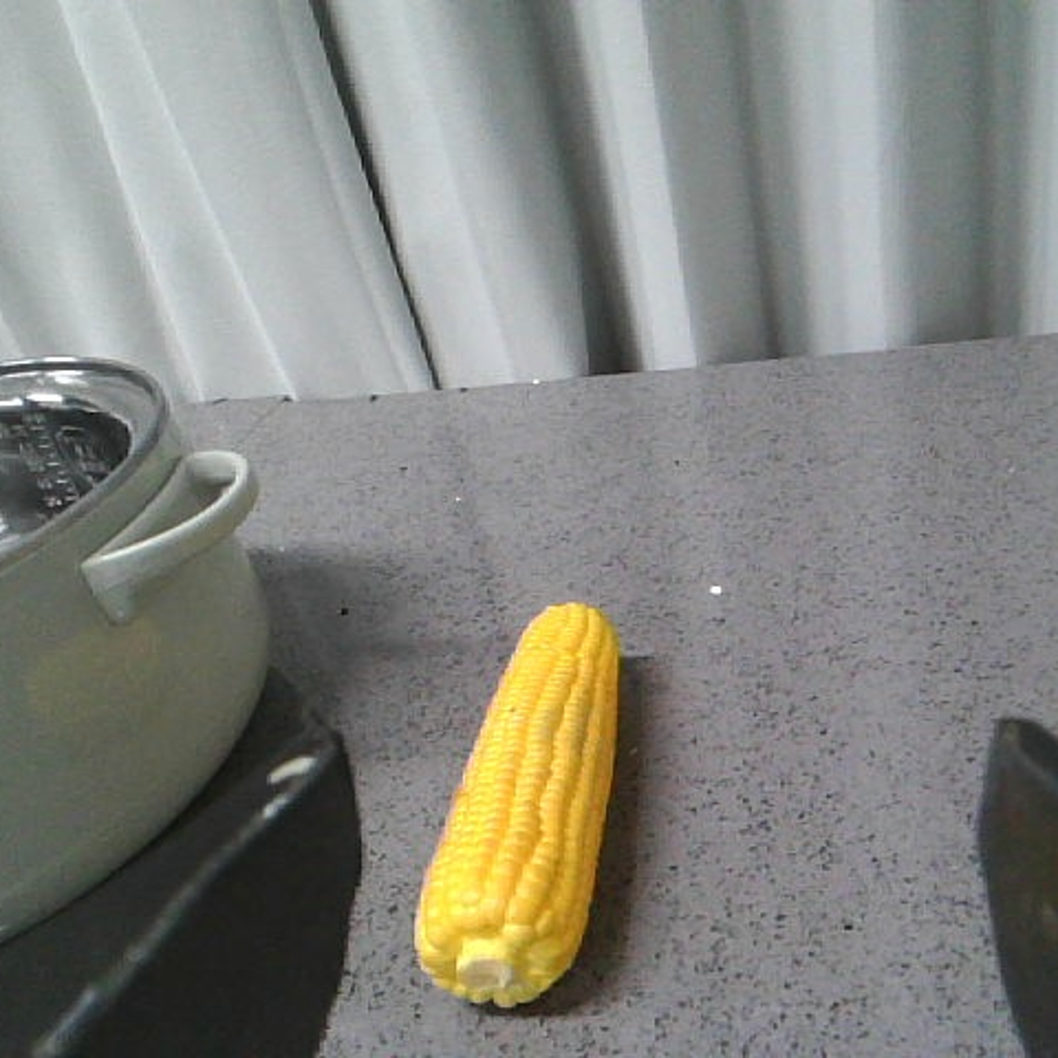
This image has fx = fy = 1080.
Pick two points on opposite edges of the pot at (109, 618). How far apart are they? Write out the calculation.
True size: about 20.5 cm
Edge pixels: (108, 364), (108, 871)
Size in the image = 871 - 364 = 507 px
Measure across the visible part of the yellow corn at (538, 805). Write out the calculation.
True size: about 4.6 cm
Edge pixels: (461, 786), (603, 821)
Size in the image = sqrt((603 - 461)^2 + (821 - 786)^2) = 146 px
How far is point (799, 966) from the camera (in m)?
0.318
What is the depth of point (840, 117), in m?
0.642
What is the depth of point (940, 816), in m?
0.357
